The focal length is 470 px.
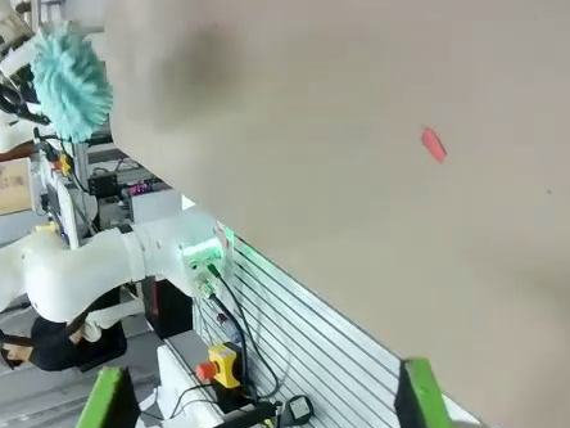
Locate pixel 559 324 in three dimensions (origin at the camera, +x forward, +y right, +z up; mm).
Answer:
(252, 175, -65)

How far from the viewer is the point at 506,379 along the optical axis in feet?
0.95

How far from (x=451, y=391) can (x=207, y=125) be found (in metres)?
0.43

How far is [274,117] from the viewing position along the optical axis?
1.529 feet

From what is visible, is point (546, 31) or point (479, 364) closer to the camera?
point (546, 31)

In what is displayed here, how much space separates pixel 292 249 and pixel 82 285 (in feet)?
1.63

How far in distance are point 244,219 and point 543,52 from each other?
1.309 feet

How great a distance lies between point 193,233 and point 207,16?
1.575ft

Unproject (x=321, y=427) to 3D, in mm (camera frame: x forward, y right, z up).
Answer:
(762, 70, -376)

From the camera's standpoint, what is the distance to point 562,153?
23.5 centimetres

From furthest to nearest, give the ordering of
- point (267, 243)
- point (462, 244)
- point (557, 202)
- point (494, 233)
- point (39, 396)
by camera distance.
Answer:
point (39, 396)
point (267, 243)
point (462, 244)
point (494, 233)
point (557, 202)

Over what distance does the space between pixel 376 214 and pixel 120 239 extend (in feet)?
2.05

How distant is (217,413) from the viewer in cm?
93.0

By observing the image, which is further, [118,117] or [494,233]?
[118,117]

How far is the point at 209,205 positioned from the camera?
633mm

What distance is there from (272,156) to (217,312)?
0.63m

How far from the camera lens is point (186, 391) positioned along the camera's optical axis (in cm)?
100.2

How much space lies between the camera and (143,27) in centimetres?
70.2

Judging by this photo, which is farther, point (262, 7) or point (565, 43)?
point (262, 7)

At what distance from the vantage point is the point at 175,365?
3.792 feet

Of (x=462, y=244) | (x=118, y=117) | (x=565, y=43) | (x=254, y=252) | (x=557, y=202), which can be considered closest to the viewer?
(x=565, y=43)

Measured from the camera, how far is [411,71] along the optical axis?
31.5 cm

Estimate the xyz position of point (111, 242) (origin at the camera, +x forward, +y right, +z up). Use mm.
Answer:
(850, -335, -51)
